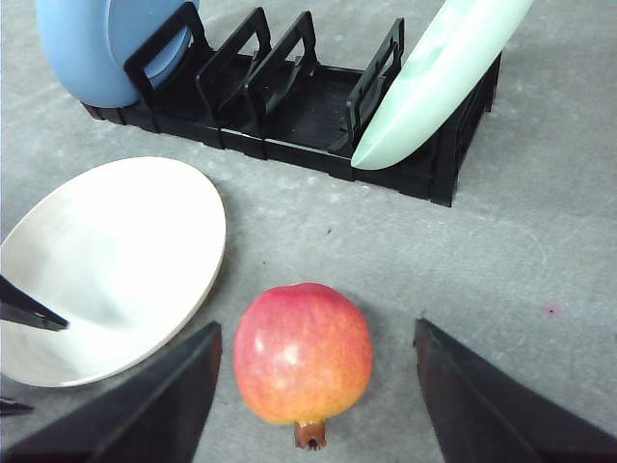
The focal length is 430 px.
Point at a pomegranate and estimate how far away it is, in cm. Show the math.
Position in the image: (303, 351)
Edges: (258, 415), (344, 296)
Size in the image = sqrt((344 - 258)**2 + (415 - 296)**2) = 147 px
Physical size ~ 7.7 cm
Distance = focal length * physical size / size in the image = 430 * 7.7 / 147 = 22.5 cm
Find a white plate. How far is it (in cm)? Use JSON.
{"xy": [119, 251], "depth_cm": 37.2}
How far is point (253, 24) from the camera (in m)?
0.40
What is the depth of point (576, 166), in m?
0.33
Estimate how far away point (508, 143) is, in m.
0.35
